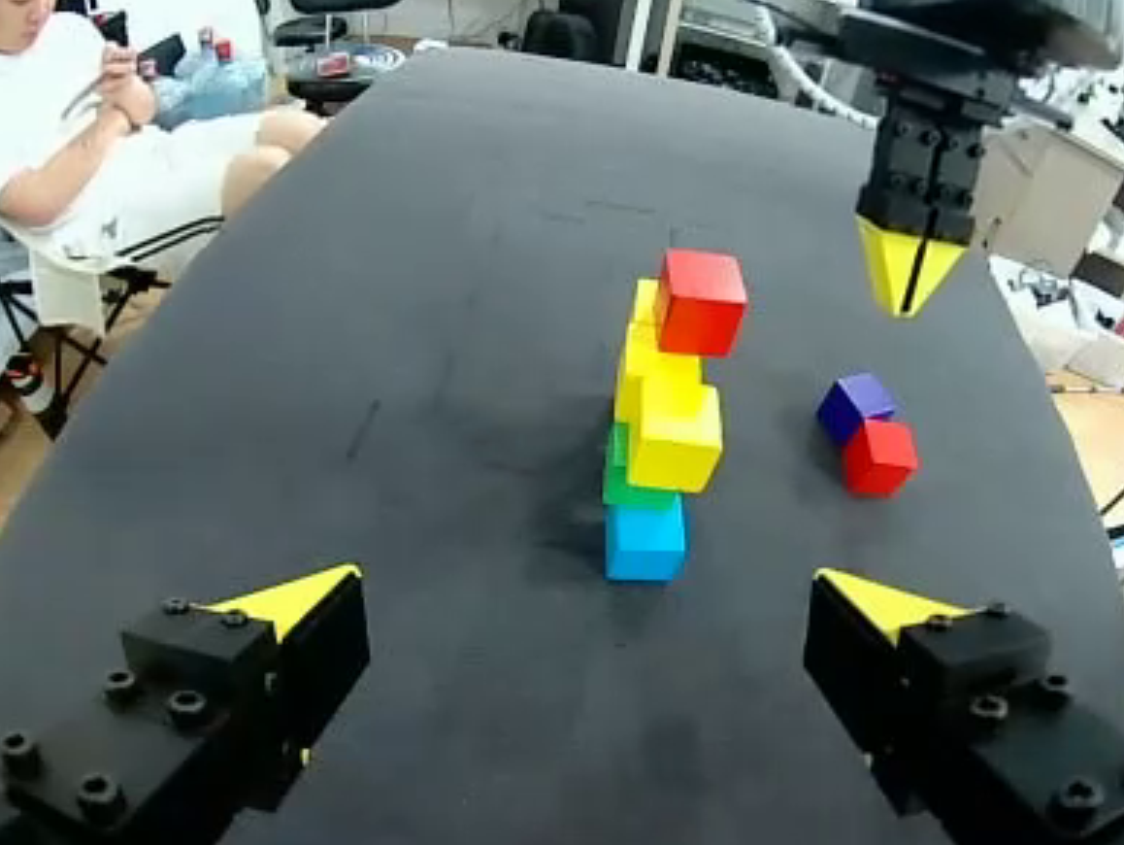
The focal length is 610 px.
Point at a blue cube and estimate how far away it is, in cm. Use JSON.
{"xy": [644, 537], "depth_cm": 25.1}
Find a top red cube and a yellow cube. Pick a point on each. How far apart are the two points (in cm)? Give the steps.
Top red cube: at (703, 304), depth ≈ 22.9 cm
Yellow cube: at (677, 435), depth ≈ 21.7 cm
Gap across the image ≈ 4.9 cm
Depth gap = 22.9 − 21.7 = 1.2 cm
Distance = √(gap across the image² + depth gap²) = √(4.9² + 1.2²) = 5.0 cm
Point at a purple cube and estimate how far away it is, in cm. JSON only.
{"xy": [857, 397], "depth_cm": 32.9}
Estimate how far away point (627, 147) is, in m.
0.582
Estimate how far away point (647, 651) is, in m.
0.243
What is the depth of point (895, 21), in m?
0.174
